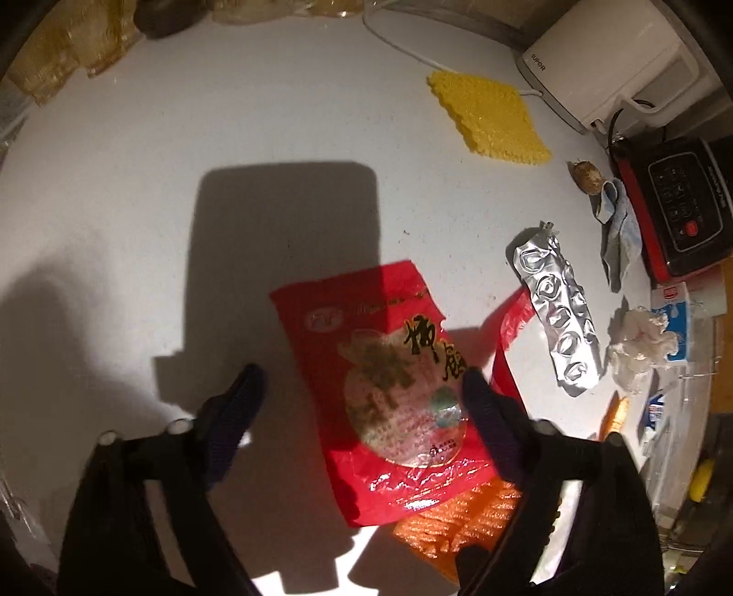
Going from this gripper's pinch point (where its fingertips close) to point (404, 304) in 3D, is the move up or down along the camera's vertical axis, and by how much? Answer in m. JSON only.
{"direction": "up", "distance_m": 0.032}

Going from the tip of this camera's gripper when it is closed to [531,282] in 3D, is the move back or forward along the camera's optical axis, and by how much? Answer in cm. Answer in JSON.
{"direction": "forward", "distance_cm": 2.8}

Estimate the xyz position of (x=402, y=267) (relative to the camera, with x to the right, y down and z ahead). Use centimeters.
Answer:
(2.1, -1.6, 14.2)

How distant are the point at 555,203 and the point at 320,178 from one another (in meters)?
0.19

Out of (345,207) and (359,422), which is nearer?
(359,422)

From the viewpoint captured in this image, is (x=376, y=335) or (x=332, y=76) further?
(x=332, y=76)

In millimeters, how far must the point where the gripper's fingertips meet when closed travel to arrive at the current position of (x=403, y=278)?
50

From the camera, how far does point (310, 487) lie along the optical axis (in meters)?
0.11

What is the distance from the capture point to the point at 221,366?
11.5 cm

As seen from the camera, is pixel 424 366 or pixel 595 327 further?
pixel 595 327

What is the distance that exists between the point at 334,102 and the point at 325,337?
0.15 metres

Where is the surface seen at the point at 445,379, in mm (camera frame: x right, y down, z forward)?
(35, 33, 110)

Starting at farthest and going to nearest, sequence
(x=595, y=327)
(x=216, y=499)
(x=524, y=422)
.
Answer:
(x=595, y=327)
(x=216, y=499)
(x=524, y=422)

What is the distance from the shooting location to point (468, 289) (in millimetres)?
151

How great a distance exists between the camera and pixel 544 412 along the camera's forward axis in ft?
0.50

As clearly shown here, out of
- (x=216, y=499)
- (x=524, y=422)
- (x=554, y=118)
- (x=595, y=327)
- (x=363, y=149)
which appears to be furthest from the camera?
(x=554, y=118)

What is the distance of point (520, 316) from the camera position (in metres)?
0.16

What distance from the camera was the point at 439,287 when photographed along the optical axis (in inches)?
5.75

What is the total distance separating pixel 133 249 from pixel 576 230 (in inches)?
12.68

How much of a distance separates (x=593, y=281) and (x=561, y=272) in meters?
0.08

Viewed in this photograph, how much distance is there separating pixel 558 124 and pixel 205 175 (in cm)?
36.9

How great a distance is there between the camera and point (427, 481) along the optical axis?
0.10 metres

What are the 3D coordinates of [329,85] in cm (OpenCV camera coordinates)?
(-2.2, -14.9, 15.5)

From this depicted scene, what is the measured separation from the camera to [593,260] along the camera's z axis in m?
0.19

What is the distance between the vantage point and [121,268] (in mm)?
107

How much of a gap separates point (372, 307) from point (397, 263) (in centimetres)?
3.0

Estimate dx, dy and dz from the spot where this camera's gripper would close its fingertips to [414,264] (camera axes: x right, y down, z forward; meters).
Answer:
(0.028, -0.052, 0.014)
